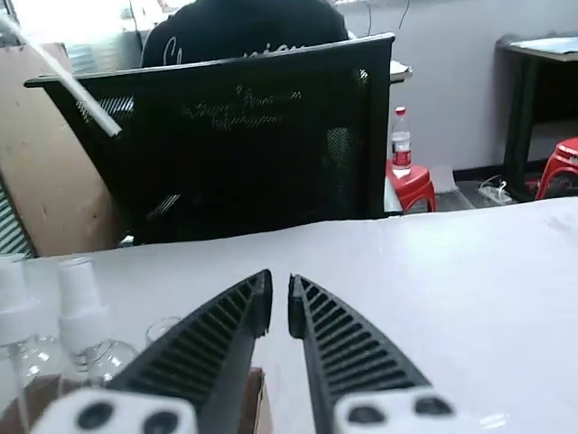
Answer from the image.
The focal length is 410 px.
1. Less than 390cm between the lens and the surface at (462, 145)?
Yes
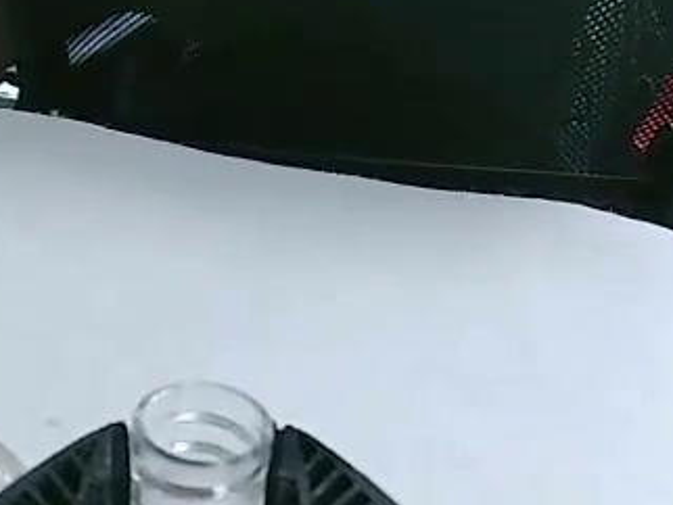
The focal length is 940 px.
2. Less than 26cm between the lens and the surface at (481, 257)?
No
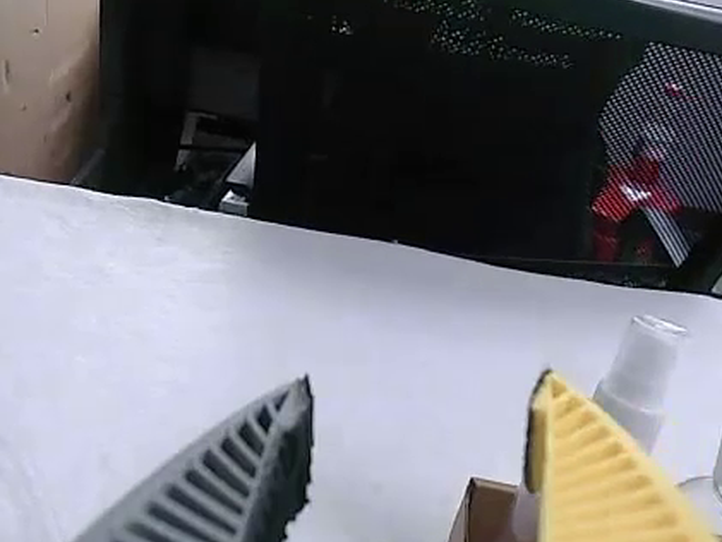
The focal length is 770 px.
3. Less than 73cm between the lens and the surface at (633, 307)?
Yes
